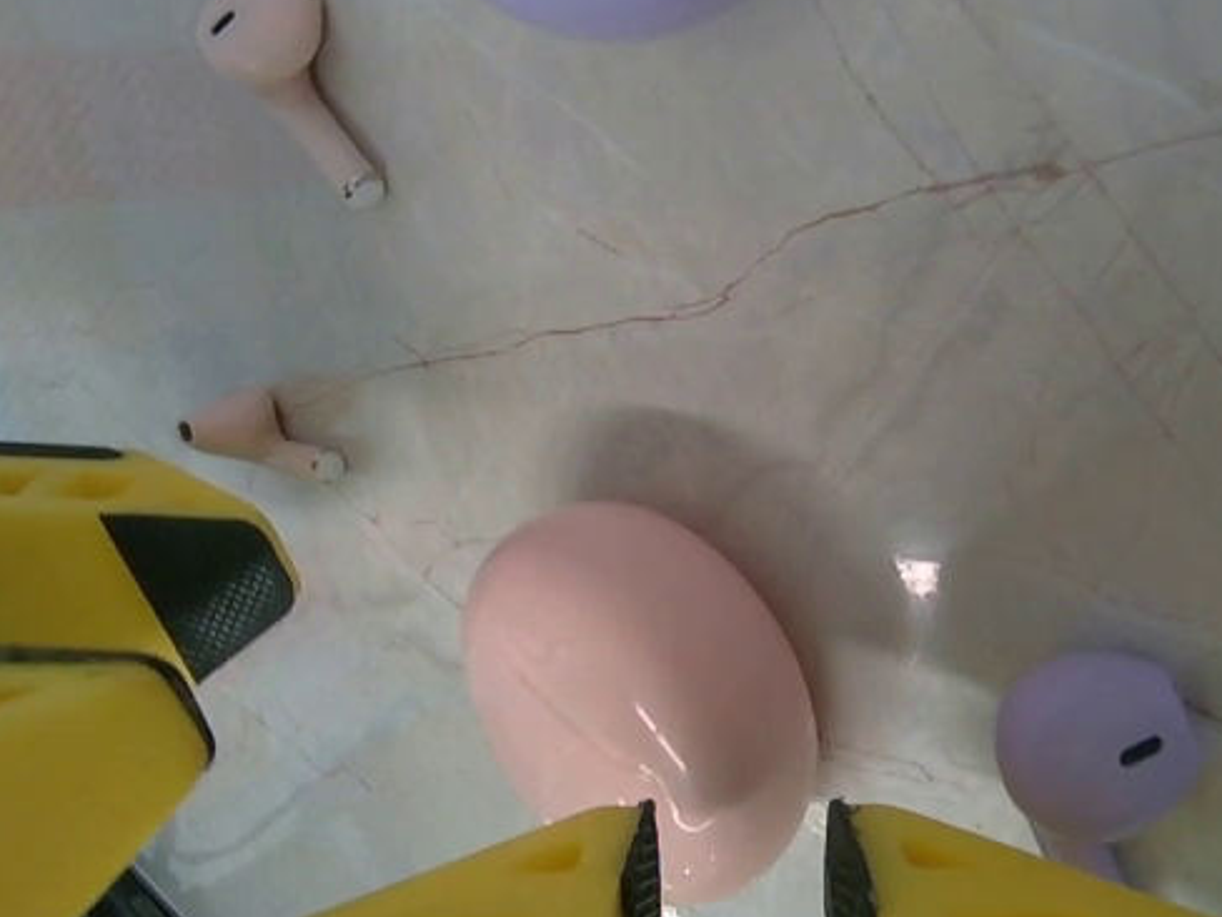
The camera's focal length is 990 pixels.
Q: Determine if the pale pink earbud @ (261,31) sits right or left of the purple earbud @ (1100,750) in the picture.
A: left
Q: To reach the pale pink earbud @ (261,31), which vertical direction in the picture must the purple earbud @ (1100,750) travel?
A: up
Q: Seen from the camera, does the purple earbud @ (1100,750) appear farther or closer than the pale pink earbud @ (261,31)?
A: closer
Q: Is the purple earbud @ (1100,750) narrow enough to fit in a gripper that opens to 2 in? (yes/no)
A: yes
